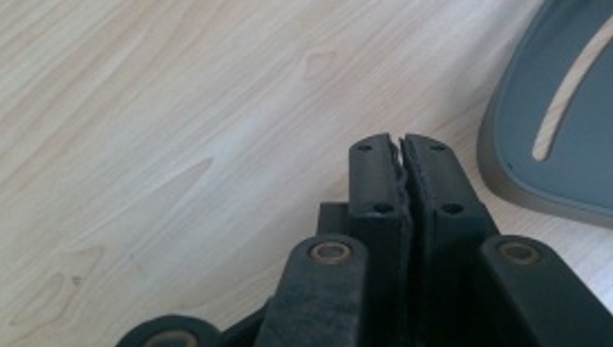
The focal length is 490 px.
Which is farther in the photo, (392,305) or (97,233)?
(97,233)

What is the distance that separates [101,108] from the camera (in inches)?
10.62

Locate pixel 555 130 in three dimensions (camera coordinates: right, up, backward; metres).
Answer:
(0.120, 0.020, -0.223)

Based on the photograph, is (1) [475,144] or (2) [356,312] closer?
(2) [356,312]

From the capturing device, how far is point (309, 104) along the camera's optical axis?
24.8 cm

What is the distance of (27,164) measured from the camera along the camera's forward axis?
0.896 feet

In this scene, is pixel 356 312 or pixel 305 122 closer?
pixel 356 312

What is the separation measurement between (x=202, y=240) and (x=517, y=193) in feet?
0.499

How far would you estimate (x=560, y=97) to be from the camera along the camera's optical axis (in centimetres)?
22.5

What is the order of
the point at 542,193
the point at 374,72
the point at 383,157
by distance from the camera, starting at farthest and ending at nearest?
the point at 374,72 > the point at 542,193 > the point at 383,157

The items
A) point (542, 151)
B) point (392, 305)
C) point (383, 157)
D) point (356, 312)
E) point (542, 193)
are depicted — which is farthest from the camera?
point (542, 151)

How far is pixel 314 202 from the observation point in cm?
24.1

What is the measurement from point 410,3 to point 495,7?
43 mm

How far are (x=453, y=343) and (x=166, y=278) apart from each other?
7.52 inches

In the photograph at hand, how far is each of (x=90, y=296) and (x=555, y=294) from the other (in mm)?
245

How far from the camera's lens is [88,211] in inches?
10.35

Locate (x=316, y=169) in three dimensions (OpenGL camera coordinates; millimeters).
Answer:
(6, 2, -244)

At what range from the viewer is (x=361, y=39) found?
9.76 inches

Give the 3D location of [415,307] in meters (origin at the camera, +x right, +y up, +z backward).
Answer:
(0.020, -0.025, -0.088)

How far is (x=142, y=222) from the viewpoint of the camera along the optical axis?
0.257 metres

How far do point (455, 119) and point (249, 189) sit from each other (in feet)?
0.356

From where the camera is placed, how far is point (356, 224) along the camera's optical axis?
8.7cm

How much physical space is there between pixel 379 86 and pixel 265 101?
59 mm
